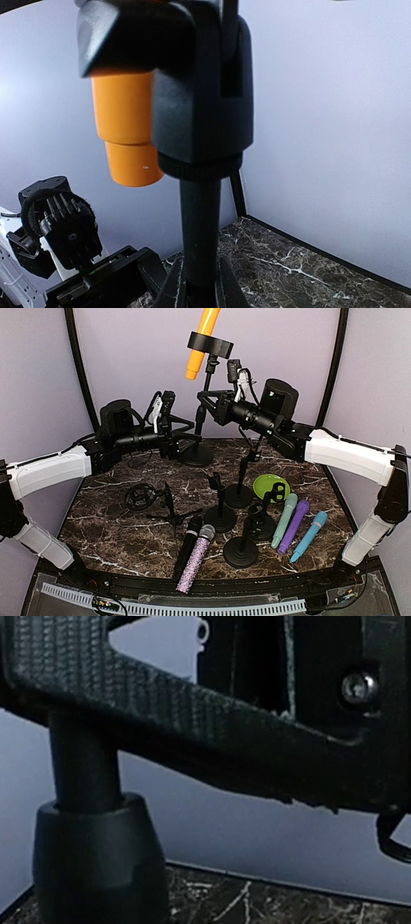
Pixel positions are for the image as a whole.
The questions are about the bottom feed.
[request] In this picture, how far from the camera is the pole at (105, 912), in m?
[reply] Seen from the camera, the pole at (105, 912) lies at a depth of 0.082 m.
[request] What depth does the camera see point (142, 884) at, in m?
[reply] The range from the camera to point (142, 884) is 0.085 m.
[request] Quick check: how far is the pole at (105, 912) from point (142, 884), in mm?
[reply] The vector from the pole at (105, 912) to point (142, 884) has a length of 8 mm.
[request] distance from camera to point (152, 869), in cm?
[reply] Measured from the camera, point (152, 869) is 8.8 cm away.
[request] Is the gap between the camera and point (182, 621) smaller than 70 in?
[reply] Yes
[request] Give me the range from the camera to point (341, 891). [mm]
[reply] The camera is separated from point (341, 891) by 788 mm.
